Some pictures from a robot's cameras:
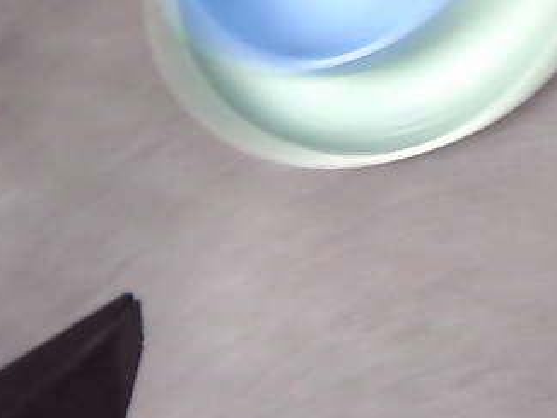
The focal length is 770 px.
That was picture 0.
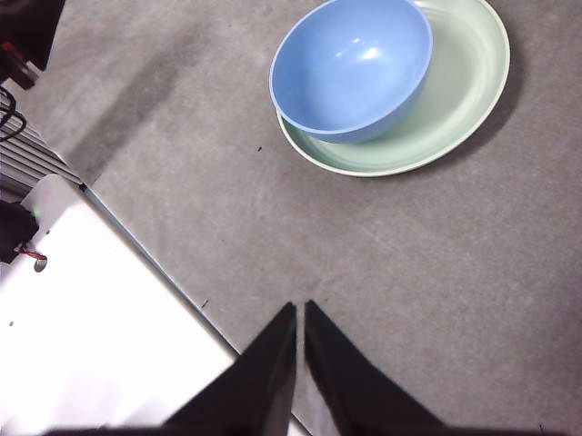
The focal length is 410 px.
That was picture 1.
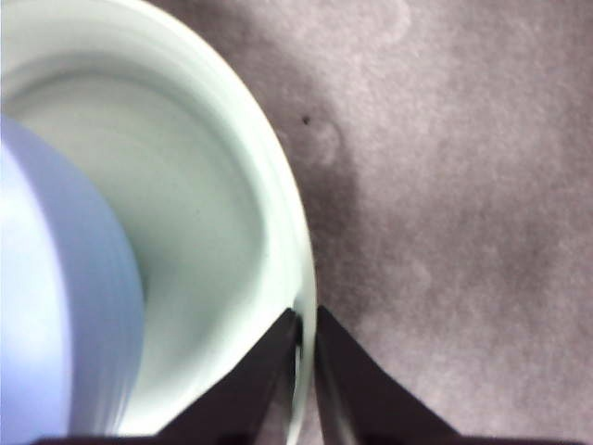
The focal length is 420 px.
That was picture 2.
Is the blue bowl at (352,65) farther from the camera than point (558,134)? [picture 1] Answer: Yes.
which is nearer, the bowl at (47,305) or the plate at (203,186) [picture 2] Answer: The bowl.
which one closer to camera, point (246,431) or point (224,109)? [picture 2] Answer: Point (246,431).
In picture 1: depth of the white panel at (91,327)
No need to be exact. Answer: ~408 mm.
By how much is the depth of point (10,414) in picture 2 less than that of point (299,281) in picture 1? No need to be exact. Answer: 219 mm.
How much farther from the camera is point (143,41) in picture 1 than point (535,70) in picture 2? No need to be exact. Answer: 420 mm.
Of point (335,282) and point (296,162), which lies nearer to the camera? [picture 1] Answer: Point (335,282).
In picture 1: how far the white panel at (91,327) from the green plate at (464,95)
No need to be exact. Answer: ~408 mm.
